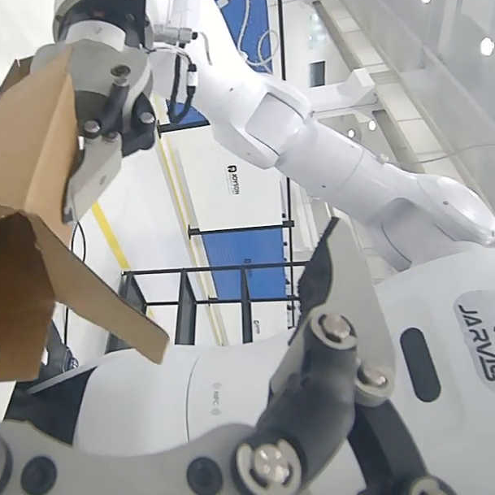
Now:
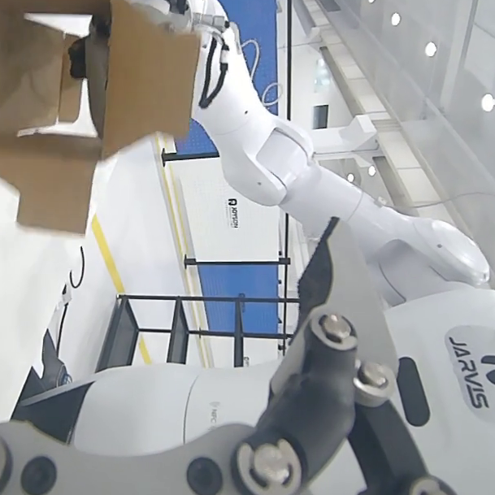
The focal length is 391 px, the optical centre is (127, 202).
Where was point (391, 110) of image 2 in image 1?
[389, 61]
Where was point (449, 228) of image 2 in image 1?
[455, 184]
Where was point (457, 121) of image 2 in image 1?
[456, 68]
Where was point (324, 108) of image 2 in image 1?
[321, 65]
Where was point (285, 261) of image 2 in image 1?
[289, 223]
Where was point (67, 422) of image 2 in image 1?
[71, 410]
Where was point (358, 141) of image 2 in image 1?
[357, 96]
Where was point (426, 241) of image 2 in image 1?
[431, 199]
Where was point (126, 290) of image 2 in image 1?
[130, 266]
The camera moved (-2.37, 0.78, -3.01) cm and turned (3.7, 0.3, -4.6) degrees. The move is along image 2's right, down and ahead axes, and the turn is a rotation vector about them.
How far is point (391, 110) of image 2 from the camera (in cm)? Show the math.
Match in image 1: (389, 61)
Lens distortion: too large to triangulate
Estimated depth: about 519.9 cm
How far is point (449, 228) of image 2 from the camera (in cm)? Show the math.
Match in image 1: (455, 184)
Lens distortion: too large to triangulate
Estimated depth: about 54.0 cm
